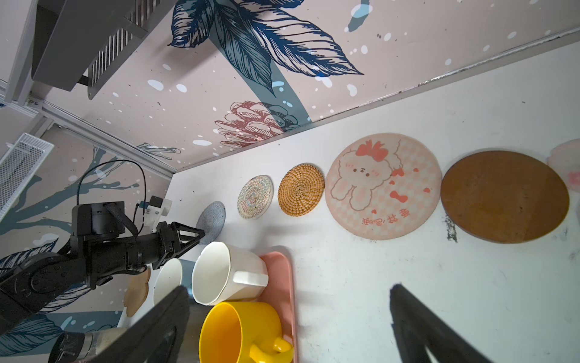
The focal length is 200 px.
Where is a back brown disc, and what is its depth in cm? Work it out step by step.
Pixel: (504, 194)
Edge pixels: (495, 241), (513, 152)
Apparent size = sqrt((513 - 495)^2 + (241 - 152)^2) = 91 px
True size ≈ 10.8 cm
Depth = focal length * true size / apparent size = 200 * 10.8 / 91 = 23.7 cm
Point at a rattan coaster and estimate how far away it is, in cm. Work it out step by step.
Pixel: (301, 189)
Edge pixels: (288, 214), (313, 165)
Apparent size = sqrt((313 - 288)^2 + (214 - 165)^2) = 55 px
True size ≈ 10.6 cm
Depth = focal length * true size / apparent size = 200 * 10.6 / 55 = 38.5 cm
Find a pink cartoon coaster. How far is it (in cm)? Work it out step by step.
Pixel: (383, 179)
Edge pixels: (378, 239), (388, 133)
Apparent size = sqrt((388 - 378)^2 + (239 - 133)^2) = 106 px
True size ≈ 17.6 cm
Depth = focal length * true size / apparent size = 200 * 17.6 / 106 = 33.2 cm
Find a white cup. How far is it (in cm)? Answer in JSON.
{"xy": [230, 273], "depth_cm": 28.6}
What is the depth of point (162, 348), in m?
0.078
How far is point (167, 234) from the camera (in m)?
0.421
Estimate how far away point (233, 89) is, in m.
0.470
